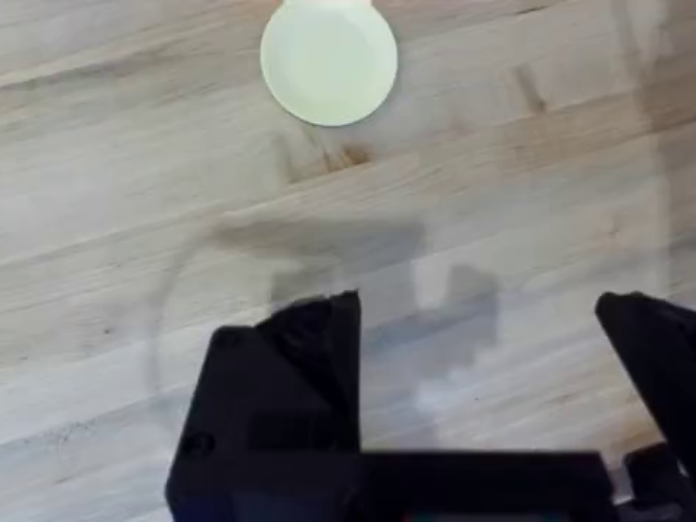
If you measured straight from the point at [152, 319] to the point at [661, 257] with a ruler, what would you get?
around 453 millimeters
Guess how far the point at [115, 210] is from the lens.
around 438 millimeters
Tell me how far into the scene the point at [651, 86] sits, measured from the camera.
around 476 millimeters
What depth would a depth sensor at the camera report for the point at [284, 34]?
around 444 millimeters
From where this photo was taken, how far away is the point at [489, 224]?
around 464 millimeters
